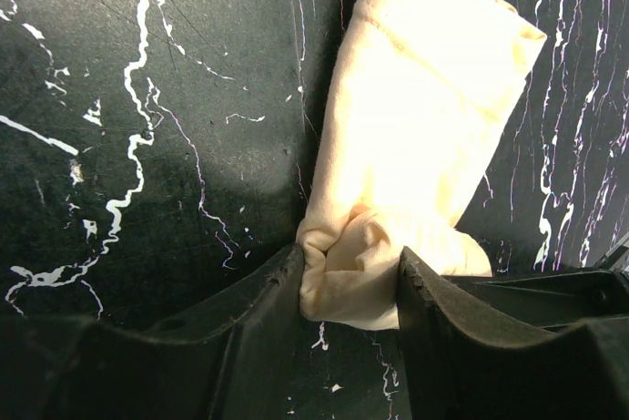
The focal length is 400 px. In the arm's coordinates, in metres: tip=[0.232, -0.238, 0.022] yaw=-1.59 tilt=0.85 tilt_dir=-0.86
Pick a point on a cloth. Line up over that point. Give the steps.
Cloth: at (437, 55)
Where the gripper would land: (345, 251)
Error right in the image: about 0.044 m
Error up in the image: about 0.071 m
Image right, in the arm's axes = (cos(yaw), sin(yaw)) = (cos(-1.59), sin(-1.59)) = (-0.019, -1.000)
Image up, in the arm's axes = (-sin(yaw), cos(yaw)) = (1.000, -0.019)
Move = error right * image right + error up * image up = 0.044 * (-0.019, -1.000) + 0.071 * (1.000, -0.019) = (0.070, -0.045) m
Goal = tip + move = (0.232, -0.238) + (0.070, -0.045) = (0.302, -0.283) m
Length of the move = sqrt(0.070^2 + (-0.045)^2) = 0.083 m
Lined up already (within 0.02 m)? 0.083 >= 0.02, so no
